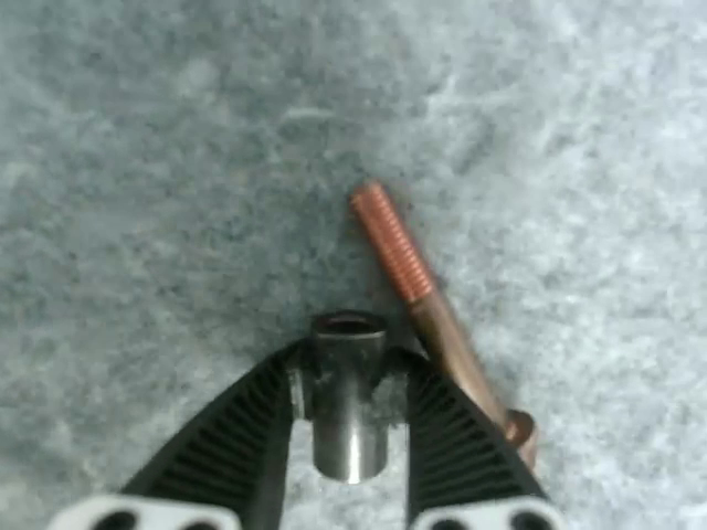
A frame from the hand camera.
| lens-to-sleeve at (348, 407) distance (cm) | 11 |
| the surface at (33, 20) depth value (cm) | 12 |
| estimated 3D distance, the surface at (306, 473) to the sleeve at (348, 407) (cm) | 5 |
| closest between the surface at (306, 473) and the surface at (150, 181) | surface at (150, 181) |
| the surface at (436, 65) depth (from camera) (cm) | 12 |
